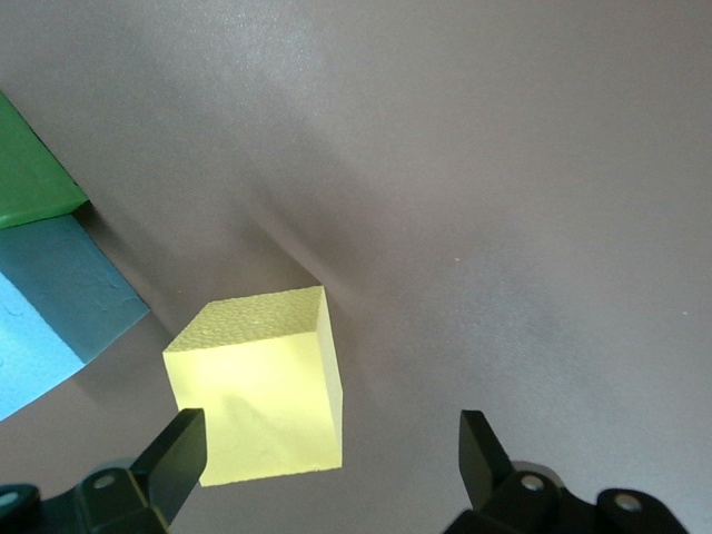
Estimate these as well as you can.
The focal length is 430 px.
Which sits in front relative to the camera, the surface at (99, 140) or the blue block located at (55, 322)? The blue block located at (55, 322) is nearer the lens.
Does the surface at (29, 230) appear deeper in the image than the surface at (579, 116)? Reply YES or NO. NO.
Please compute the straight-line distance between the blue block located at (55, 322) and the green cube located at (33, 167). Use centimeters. It comes to 6.9 centimeters.
